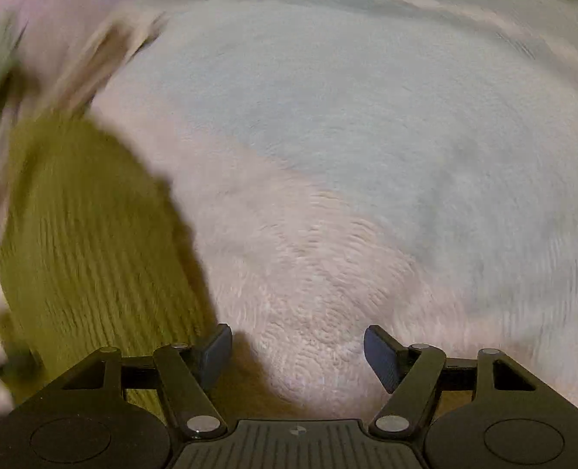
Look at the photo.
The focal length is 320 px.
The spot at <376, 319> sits 0.148 m from the camera.
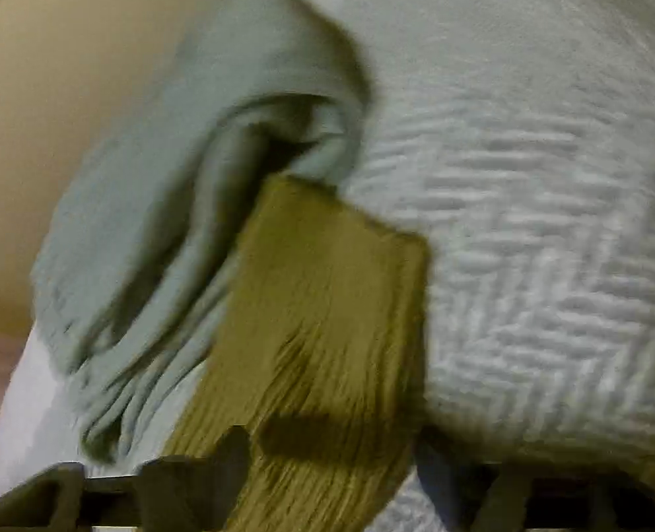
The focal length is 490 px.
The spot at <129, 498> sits 0.079 m from the camera.
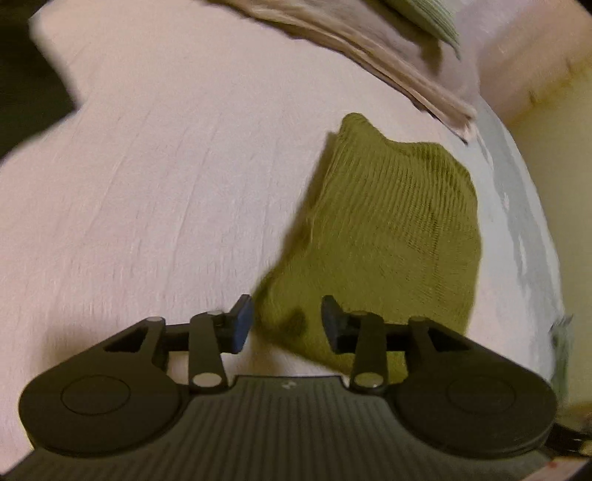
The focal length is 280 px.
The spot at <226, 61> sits 0.306 m from the camera.
